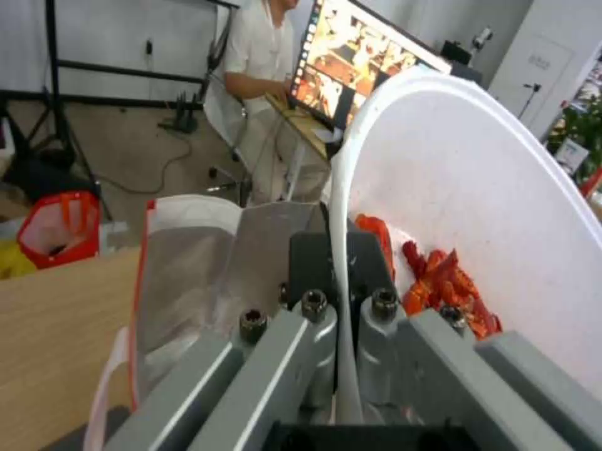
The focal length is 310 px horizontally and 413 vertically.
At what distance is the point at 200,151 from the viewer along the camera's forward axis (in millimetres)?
2654

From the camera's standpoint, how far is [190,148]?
2.646 meters

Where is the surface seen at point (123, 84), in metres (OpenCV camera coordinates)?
(-1.472, -0.883, 2.553)

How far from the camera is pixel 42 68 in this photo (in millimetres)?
2170

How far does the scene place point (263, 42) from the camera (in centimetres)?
180.3

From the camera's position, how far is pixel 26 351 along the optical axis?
44.1 centimetres

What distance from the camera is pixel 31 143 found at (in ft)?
6.028

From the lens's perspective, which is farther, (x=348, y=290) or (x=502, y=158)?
(x=502, y=158)

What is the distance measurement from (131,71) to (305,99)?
1.913 meters

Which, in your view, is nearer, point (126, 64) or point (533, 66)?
point (126, 64)

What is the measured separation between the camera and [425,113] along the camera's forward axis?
0.180m

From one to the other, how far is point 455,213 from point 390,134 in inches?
2.90

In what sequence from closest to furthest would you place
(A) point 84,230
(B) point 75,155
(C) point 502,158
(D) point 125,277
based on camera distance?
(C) point 502,158 < (D) point 125,277 < (A) point 84,230 < (B) point 75,155

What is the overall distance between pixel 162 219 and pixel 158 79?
285.2 cm

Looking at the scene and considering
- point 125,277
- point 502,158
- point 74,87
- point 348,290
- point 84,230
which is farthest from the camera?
point 74,87

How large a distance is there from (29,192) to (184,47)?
1.663m

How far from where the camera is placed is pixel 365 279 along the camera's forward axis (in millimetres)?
107

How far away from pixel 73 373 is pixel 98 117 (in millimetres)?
2472

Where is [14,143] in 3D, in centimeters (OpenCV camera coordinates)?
(-155.7, -33.0, 166.5)

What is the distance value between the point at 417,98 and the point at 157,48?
116.72 inches

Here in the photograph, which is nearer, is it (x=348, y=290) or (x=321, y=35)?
(x=348, y=290)

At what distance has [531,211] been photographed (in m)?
0.197

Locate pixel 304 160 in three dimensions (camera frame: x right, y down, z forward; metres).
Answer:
(0.030, -0.236, 1.505)
